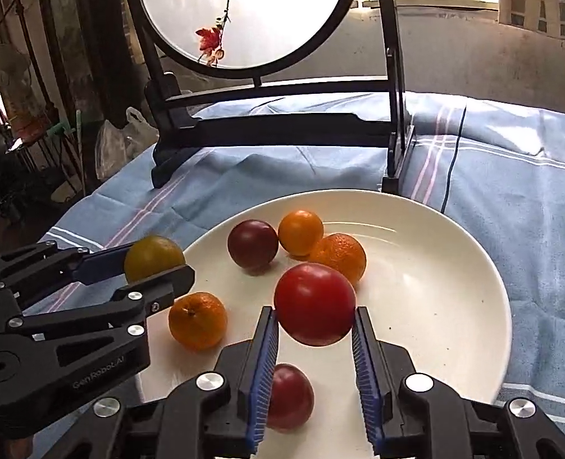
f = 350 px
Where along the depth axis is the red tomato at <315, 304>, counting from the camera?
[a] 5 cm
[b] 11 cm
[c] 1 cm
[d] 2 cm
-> [b] 11 cm
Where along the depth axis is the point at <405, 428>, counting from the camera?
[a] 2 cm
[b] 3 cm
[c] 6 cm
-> [c] 6 cm
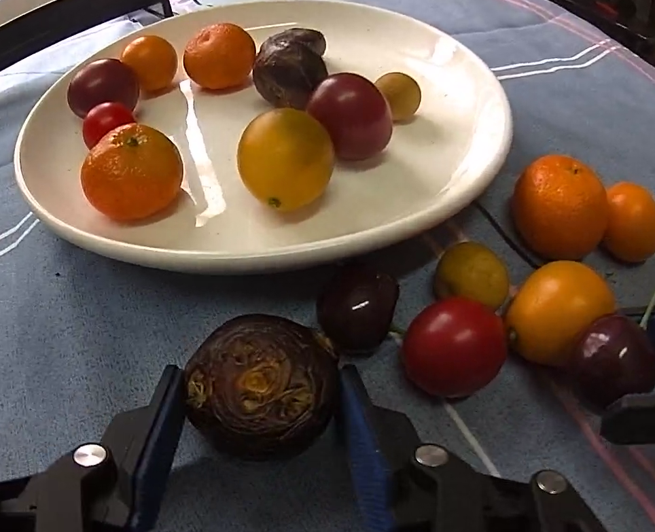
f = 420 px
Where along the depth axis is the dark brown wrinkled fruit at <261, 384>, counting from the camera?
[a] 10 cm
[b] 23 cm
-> [a] 10 cm
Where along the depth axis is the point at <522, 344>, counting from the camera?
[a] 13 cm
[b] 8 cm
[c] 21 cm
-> [a] 13 cm
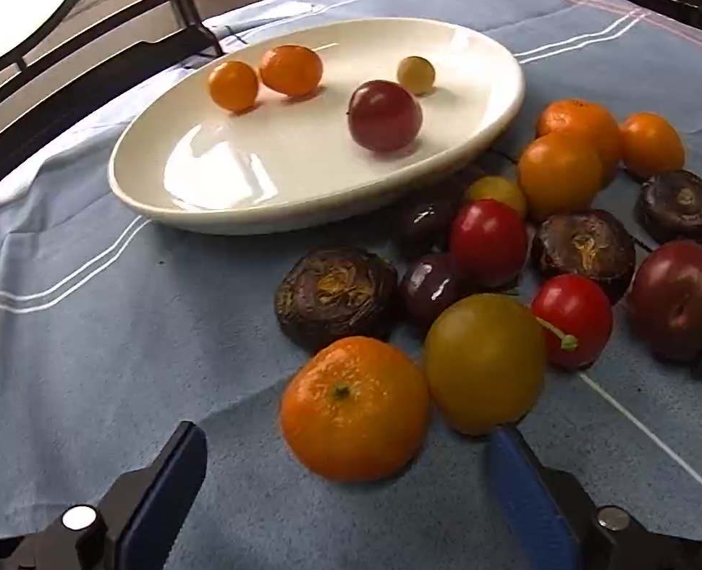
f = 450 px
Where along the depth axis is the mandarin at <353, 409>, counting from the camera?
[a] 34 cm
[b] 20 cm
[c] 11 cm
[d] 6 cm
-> [c] 11 cm
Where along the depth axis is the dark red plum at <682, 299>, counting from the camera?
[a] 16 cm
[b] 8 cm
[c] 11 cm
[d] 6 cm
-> [c] 11 cm
